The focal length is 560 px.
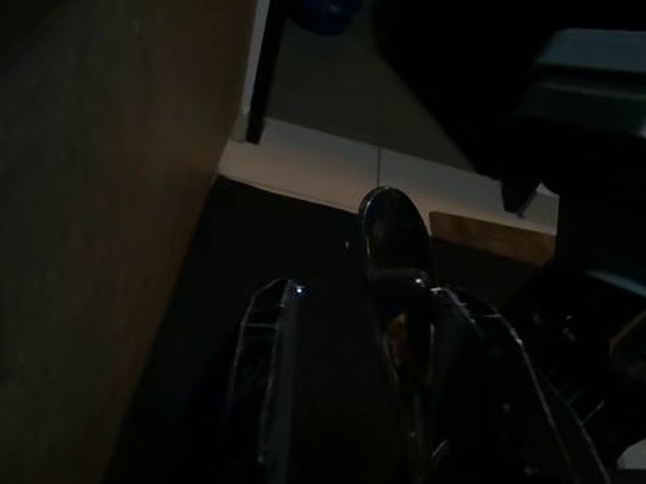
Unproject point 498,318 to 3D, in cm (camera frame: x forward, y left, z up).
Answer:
(9.0, -2.9, -1.3)

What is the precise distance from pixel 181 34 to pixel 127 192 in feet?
0.580

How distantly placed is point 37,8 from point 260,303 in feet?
0.749

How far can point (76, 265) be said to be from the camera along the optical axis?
0.393 m

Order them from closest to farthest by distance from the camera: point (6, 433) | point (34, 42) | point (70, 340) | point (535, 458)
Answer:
point (535, 458) < point (34, 42) < point (6, 433) < point (70, 340)

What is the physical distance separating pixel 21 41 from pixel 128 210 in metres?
0.274

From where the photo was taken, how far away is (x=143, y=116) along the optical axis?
1.558 ft

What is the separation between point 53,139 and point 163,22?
21.3 centimetres

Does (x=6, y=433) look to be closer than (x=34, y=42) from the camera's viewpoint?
No

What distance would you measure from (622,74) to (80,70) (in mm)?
294

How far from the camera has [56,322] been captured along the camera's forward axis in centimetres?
38.0

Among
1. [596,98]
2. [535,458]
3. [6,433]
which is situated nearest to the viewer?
[535,458]

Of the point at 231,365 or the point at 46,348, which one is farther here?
the point at 46,348

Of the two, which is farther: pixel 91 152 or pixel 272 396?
pixel 91 152

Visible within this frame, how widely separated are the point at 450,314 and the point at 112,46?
1.122ft

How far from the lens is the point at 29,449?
388mm

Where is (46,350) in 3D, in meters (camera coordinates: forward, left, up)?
(0.375, 0.190, -0.074)

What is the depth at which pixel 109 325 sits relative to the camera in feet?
1.758

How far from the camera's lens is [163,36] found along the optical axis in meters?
0.477

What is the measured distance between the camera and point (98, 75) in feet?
1.135

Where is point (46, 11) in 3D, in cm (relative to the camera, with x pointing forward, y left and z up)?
(25.8, 13.3, 11.1)

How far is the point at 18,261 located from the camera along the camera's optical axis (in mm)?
294

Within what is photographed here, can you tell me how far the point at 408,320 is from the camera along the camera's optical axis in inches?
4.10
